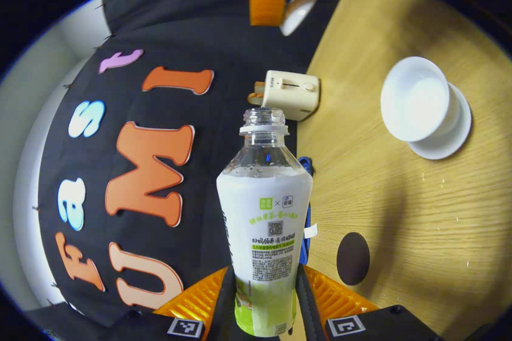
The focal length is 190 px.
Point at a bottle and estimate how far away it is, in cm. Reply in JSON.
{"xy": [264, 181], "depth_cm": 8.7}
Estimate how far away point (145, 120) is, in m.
0.561
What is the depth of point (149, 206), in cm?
52.8
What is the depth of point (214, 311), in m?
0.078
